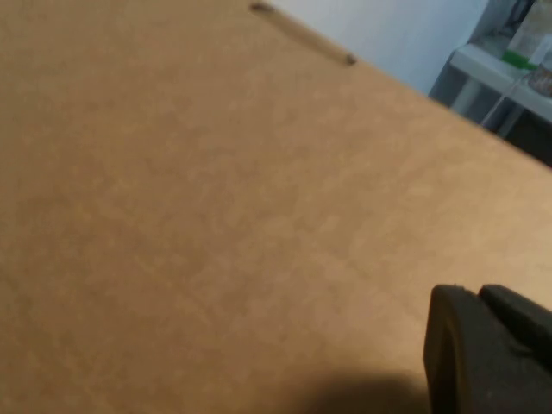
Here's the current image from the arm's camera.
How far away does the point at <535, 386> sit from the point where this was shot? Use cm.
Approximately 7.6 centimeters
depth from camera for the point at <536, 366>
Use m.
Approximately 0.082 meters
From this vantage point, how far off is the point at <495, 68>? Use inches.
Approximately 39.9 inches
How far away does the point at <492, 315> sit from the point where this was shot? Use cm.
Approximately 9.9 centimeters
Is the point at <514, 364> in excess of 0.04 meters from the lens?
Yes
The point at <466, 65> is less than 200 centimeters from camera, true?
Yes
